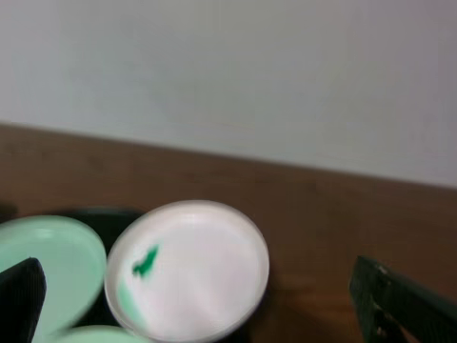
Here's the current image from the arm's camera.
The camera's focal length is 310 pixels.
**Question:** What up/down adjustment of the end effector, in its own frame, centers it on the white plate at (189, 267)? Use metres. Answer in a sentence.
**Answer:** Shift 0.188 metres down.

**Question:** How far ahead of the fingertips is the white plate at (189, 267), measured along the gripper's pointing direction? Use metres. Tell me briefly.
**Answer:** Looks like 0.216 metres.

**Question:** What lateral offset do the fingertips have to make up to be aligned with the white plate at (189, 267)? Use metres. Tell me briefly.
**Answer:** 0.003 metres to the left, roughly.

